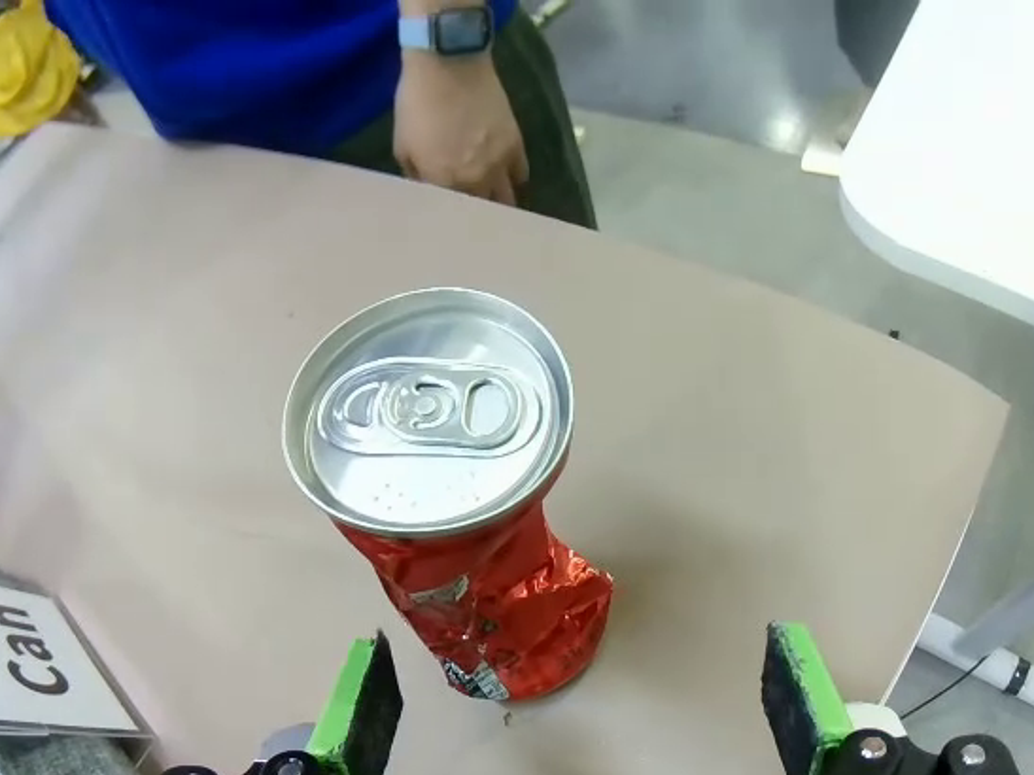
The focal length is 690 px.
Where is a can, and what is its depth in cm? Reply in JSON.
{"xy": [428, 420], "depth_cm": 11.5}
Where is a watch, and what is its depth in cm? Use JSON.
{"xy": [452, 33], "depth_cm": 33.3}
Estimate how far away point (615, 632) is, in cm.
20.9
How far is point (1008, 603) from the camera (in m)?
0.755
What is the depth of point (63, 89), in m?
1.645
